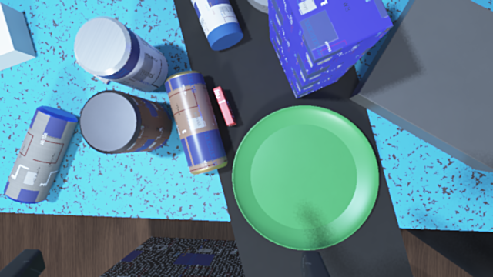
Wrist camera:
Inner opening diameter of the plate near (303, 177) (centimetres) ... 19.3
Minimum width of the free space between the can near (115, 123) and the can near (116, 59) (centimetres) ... 1.3
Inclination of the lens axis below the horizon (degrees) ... 84
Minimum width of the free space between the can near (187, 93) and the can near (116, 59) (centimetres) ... 1.4
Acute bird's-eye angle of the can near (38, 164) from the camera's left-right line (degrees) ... 67
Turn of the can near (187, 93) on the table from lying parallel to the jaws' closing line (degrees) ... 73
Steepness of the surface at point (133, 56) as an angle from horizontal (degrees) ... 90
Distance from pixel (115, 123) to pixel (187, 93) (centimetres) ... 9.7
